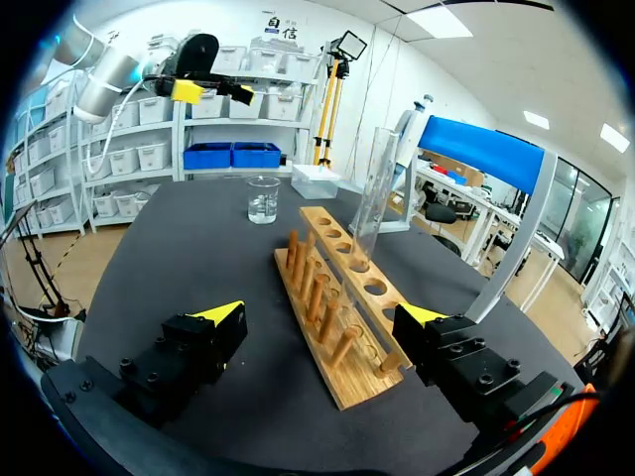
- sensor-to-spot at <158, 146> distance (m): 1.24
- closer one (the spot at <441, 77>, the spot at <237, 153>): spot at <237, 153>
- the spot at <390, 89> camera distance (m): 2.30
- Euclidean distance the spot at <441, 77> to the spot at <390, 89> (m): 1.31
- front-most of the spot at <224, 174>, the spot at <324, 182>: spot at <324, 182>
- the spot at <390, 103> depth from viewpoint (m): 2.41
